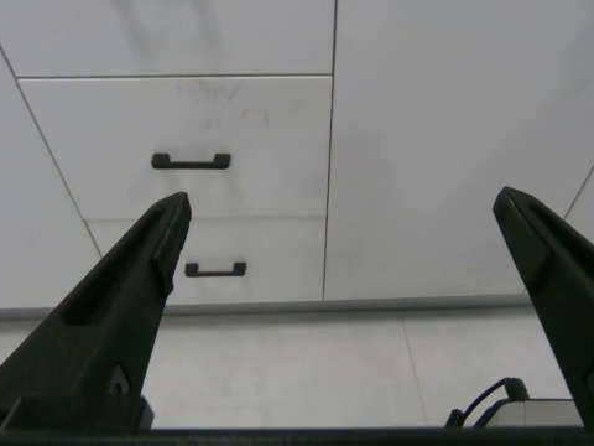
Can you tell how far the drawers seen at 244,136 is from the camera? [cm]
53.2

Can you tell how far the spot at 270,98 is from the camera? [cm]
49.9

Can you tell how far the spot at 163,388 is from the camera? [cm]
74.4

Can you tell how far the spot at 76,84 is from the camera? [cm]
49.2

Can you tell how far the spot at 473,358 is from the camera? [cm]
77.3

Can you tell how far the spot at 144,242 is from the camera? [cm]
10.9

